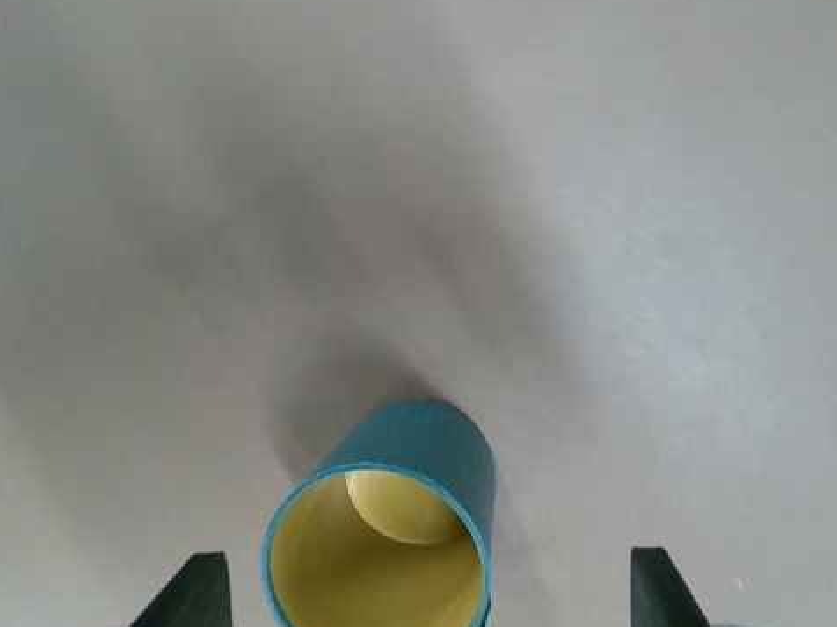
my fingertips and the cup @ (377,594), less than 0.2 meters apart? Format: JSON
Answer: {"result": true}
